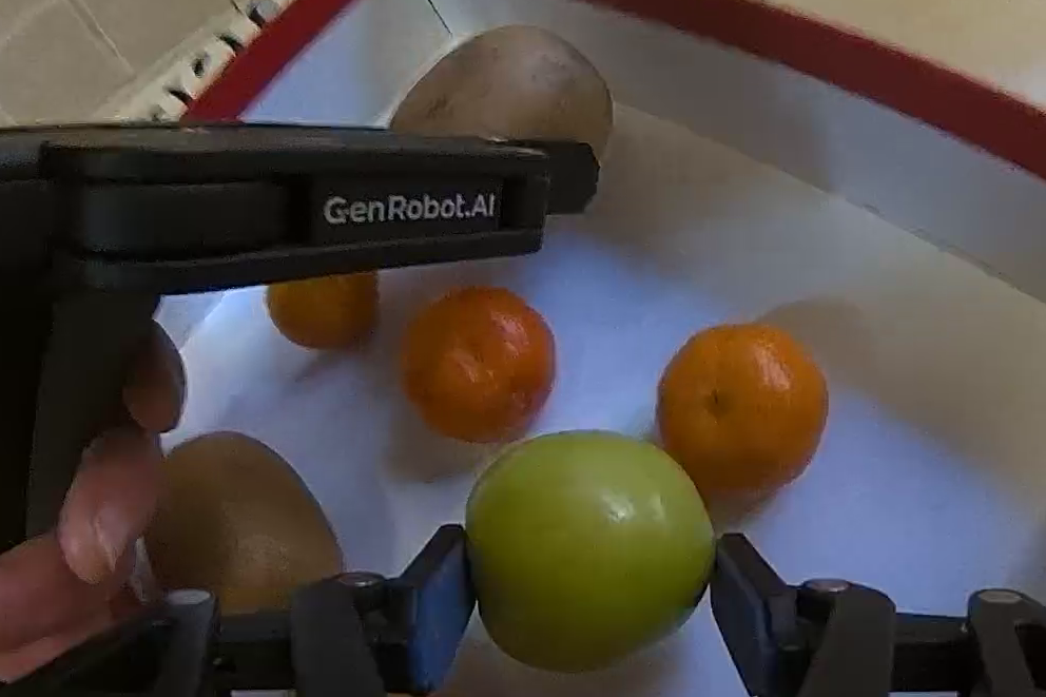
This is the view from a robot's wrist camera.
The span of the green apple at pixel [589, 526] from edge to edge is 36 mm.
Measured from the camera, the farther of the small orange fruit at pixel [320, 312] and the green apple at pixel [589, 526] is the small orange fruit.
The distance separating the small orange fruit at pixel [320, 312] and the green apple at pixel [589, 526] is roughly 148 mm.
